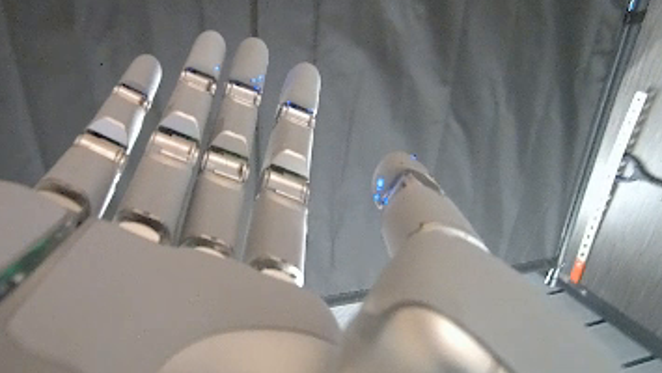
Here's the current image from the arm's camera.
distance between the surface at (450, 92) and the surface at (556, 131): 31 centimetres
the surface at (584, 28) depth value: 97 centimetres
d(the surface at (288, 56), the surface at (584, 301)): 222 centimetres
